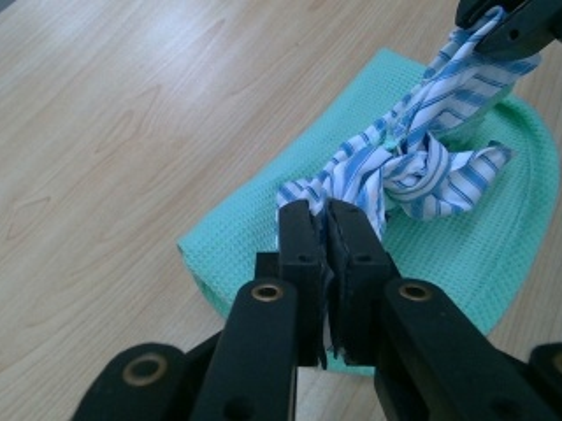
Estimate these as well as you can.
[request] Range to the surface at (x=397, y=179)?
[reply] Around 10.6 cm
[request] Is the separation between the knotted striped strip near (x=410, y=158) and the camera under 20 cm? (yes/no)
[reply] Yes
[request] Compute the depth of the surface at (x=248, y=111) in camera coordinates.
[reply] Around 23.2 cm
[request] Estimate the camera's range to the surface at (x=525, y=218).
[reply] Around 17.8 cm
